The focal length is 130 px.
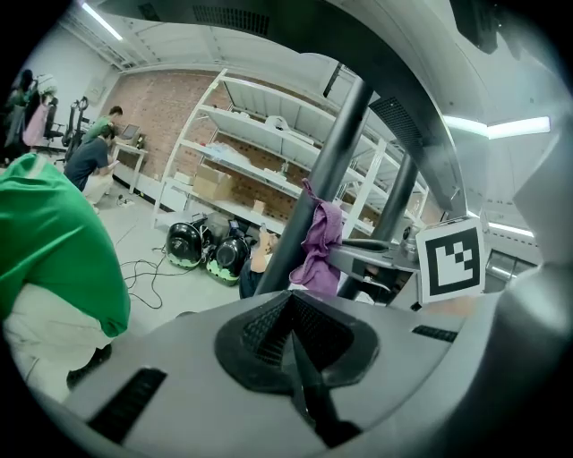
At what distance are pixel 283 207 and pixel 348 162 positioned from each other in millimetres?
1683

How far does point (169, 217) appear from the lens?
3.961 ft

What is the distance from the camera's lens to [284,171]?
151.8 centimetres

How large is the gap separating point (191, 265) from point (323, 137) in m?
1.988

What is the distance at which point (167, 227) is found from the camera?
1.313 metres

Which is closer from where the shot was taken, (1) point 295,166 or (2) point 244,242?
(2) point 244,242

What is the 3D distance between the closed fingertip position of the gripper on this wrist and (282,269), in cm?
8.7

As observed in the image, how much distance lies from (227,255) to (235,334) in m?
1.071

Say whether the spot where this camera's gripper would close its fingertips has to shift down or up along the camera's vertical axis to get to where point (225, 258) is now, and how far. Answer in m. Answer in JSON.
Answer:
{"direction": "down", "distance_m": 0.207}

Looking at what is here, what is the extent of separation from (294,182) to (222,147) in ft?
3.286

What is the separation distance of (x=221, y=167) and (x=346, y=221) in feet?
5.568

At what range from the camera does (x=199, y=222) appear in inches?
40.55

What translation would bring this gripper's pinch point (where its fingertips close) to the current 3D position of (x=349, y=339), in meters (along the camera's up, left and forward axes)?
(-0.001, -0.021, -0.059)

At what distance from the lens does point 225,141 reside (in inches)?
62.87

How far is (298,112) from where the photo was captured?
4.003ft

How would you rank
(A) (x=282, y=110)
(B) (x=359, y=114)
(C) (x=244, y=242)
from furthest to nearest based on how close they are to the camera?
(A) (x=282, y=110)
(C) (x=244, y=242)
(B) (x=359, y=114)

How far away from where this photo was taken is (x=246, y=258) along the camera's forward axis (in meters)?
1.095

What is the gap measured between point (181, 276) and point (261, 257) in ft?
2.366

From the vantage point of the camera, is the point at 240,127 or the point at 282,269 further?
the point at 240,127

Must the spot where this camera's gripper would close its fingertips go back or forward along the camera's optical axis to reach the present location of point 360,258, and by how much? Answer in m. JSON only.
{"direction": "forward", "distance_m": 0.031}

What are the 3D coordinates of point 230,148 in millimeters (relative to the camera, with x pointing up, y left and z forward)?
(745, 562, 1146)

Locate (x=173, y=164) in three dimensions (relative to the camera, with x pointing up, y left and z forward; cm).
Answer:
(63.5, 118.3, 106.7)

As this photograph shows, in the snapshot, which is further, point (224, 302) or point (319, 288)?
point (224, 302)

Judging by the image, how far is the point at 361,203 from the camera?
1.272m

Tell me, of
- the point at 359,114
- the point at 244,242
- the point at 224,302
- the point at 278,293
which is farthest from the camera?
the point at 244,242

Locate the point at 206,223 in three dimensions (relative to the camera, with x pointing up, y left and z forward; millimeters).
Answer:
(25, 735, 1101)

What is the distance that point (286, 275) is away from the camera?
7.75 inches
